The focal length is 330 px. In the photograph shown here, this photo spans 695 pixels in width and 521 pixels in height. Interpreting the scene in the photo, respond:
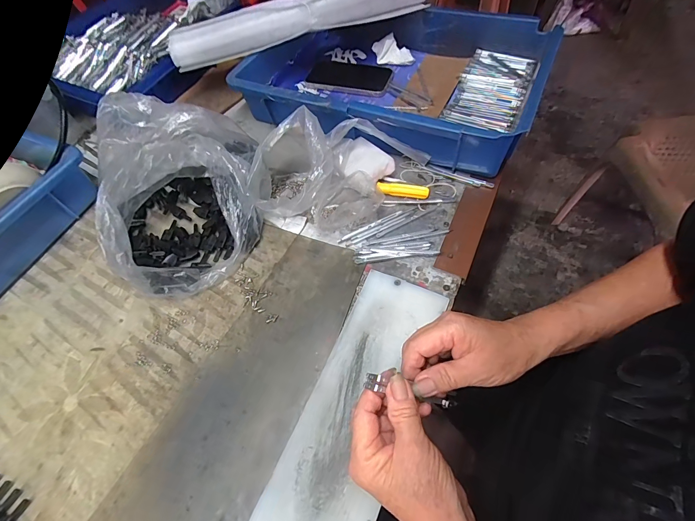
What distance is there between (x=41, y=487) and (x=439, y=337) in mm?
385

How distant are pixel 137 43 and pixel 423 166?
0.522 metres

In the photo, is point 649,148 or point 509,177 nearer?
point 649,148

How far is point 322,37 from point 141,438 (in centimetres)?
68.3

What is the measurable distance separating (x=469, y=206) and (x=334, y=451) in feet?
1.050

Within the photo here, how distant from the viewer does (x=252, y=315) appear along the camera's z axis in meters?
0.380

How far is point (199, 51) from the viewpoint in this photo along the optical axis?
488 millimetres

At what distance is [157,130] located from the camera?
1.319ft

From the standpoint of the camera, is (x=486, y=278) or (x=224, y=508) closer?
(x=224, y=508)

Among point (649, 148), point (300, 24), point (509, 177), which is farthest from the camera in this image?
point (509, 177)

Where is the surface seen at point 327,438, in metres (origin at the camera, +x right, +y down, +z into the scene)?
(-0.018, 0.161, 0.301)

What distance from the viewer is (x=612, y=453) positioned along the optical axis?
19.9 cm

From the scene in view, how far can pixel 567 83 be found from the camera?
135.2cm

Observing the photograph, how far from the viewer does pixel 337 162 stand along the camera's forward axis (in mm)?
451

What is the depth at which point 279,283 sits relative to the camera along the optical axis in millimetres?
398

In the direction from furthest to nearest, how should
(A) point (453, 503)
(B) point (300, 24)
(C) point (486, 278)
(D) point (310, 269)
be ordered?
(C) point (486, 278)
(B) point (300, 24)
(D) point (310, 269)
(A) point (453, 503)

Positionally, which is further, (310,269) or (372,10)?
(372,10)

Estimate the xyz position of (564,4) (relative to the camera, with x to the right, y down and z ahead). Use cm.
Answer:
(90.0, -105.8, 138.5)

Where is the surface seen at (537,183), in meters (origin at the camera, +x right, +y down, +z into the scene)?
(0.668, -0.270, 1.178)

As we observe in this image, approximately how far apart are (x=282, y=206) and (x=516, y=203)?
1026mm

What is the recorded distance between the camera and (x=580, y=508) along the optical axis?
0.205 metres

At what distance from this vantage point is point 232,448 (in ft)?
1.027

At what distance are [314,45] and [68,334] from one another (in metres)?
0.593
